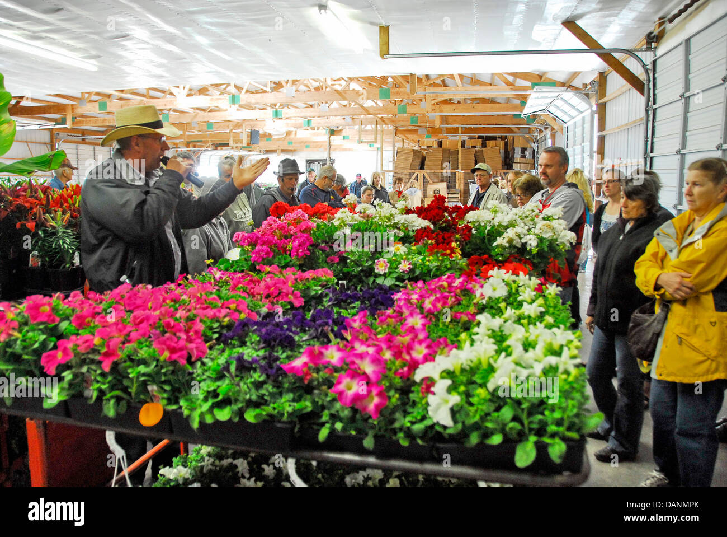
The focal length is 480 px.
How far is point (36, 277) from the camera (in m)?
3.395
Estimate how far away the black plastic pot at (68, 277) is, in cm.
334.2
